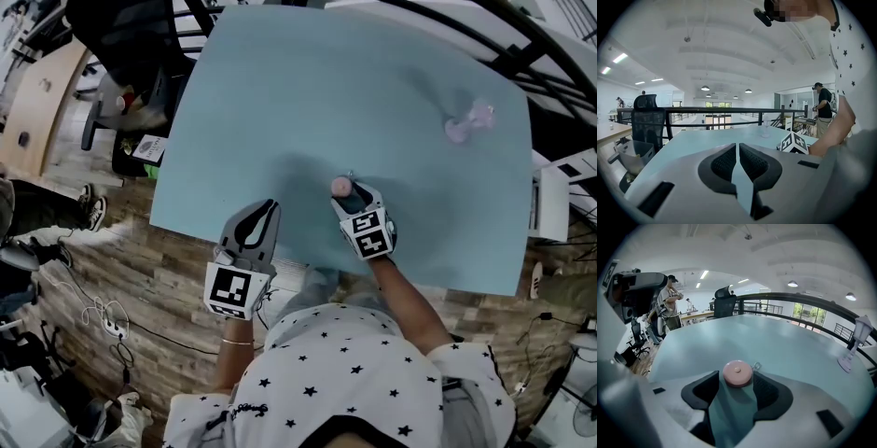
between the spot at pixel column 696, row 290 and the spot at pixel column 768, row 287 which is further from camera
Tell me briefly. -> The spot at pixel column 696, row 290, I'd say.
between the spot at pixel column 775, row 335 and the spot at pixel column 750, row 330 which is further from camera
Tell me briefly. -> The spot at pixel column 750, row 330, I'd say.
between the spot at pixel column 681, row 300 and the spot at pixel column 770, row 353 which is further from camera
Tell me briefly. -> The spot at pixel column 681, row 300, I'd say.
